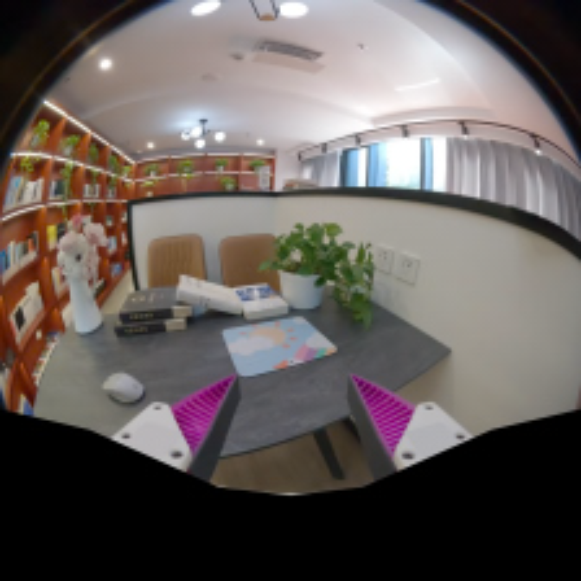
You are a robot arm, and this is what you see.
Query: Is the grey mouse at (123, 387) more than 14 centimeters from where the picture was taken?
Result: yes
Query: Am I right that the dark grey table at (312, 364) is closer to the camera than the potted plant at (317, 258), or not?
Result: yes
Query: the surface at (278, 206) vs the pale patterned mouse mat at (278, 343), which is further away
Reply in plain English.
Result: It's the surface at (278, 206).
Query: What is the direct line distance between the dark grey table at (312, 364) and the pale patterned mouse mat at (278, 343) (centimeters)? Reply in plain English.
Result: About 11 centimeters.
